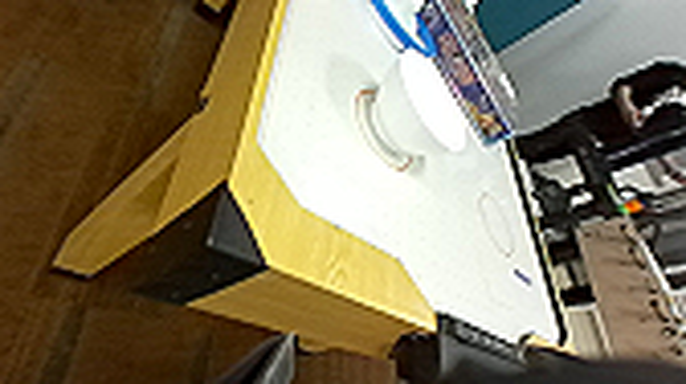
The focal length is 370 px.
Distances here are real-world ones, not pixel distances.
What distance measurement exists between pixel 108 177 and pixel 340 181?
85.5cm

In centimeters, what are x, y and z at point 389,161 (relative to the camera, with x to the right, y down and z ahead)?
(6.4, -4.2, 50.0)

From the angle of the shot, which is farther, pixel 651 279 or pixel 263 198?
pixel 651 279

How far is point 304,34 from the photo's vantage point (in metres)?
0.46

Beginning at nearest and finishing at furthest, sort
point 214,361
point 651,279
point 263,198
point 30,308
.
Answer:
1. point 263,198
2. point 30,308
3. point 214,361
4. point 651,279

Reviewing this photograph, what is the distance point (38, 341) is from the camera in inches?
30.04

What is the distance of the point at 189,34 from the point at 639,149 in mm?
2585

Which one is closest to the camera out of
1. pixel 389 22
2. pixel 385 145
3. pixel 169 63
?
pixel 385 145

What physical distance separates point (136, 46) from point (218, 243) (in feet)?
4.20

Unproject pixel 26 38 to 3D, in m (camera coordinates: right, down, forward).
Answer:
(-0.837, -0.407, 0.978)

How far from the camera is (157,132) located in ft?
3.75

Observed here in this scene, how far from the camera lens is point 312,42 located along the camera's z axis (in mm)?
469

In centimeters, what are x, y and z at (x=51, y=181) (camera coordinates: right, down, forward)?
(-70.2, -2.5, 89.0)

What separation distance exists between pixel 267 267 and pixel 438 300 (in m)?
0.29

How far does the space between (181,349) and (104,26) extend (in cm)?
100.4

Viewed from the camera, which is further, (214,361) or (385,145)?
(214,361)

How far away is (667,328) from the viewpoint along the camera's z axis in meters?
1.66

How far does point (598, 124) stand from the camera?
234.8cm

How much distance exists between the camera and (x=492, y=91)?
822mm

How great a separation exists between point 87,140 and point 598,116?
2694 mm

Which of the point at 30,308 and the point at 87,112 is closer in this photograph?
the point at 30,308

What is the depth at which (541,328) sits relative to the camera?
0.69 metres

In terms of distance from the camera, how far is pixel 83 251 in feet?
2.40
